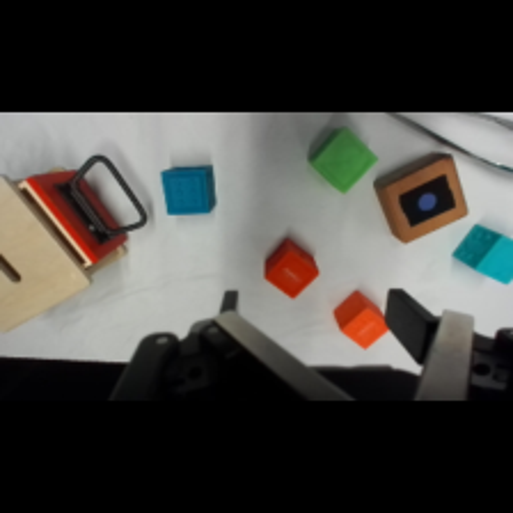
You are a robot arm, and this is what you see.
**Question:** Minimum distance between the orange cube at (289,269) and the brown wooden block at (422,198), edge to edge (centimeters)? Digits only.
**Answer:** 11.0

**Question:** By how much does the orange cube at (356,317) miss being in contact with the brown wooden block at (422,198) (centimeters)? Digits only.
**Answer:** 9.9

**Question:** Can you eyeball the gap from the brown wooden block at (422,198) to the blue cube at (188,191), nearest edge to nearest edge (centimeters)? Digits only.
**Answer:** 21.3

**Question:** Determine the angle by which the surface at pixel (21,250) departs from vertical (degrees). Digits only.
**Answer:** 87

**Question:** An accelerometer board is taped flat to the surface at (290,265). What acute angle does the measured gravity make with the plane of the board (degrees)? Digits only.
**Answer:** 89

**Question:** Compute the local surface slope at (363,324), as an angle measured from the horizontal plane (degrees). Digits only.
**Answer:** 4

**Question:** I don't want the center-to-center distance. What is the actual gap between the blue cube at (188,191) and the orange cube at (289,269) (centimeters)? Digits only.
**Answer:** 10.5

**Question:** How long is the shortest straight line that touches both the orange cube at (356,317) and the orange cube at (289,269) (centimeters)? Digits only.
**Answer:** 8.2

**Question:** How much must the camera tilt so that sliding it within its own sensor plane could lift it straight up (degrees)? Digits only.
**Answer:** 69

